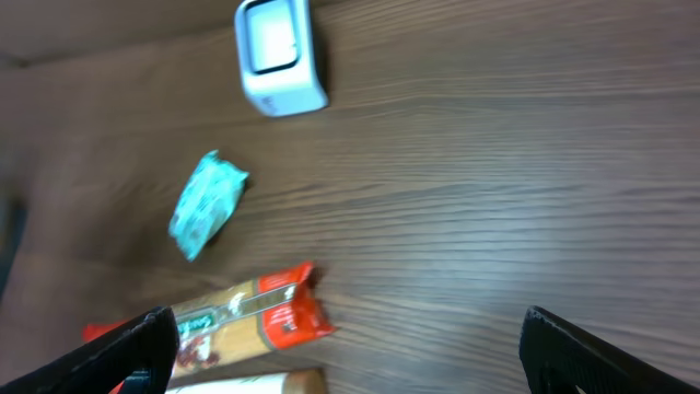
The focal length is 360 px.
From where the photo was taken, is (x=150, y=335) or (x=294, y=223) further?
(x=294, y=223)

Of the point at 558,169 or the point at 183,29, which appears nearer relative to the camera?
the point at 558,169

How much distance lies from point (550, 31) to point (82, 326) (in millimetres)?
705

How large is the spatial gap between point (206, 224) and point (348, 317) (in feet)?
0.677

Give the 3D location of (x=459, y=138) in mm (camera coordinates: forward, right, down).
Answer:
(373, 119, -60)

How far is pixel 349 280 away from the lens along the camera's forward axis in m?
0.378

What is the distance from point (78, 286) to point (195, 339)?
0.923 feet

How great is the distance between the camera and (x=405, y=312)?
0.349m

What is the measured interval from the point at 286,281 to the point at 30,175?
1.998 feet

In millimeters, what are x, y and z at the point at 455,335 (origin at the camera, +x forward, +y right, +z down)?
(329, 101, 130)

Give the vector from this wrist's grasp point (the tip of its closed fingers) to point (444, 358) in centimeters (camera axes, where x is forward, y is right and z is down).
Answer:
(23.2, 9.1, 11.6)

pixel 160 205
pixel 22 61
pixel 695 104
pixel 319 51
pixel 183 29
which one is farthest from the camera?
pixel 22 61

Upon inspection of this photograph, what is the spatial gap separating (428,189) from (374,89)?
14.3 cm

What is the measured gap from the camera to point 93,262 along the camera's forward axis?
0.527m

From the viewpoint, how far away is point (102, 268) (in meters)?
0.517

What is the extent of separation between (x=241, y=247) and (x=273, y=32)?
0.845 ft

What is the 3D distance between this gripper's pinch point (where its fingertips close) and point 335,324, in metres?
0.295

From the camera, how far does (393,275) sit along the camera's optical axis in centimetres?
36.3

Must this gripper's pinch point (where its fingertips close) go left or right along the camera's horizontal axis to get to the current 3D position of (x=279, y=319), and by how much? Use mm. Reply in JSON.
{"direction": "left", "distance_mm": 66}

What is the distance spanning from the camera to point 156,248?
48.8 centimetres

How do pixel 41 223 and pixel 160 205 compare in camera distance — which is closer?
pixel 160 205

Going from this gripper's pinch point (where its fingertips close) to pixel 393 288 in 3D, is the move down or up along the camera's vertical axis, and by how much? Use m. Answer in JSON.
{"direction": "down", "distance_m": 0.059}

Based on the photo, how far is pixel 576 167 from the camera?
0.326 meters

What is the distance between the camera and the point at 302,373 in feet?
1.128

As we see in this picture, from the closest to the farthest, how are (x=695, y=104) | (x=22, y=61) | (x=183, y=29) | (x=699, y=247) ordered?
(x=699, y=247)
(x=695, y=104)
(x=183, y=29)
(x=22, y=61)

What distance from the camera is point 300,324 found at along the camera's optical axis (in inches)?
13.74

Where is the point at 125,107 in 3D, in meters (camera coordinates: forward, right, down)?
(0.593, -0.374, -0.148)
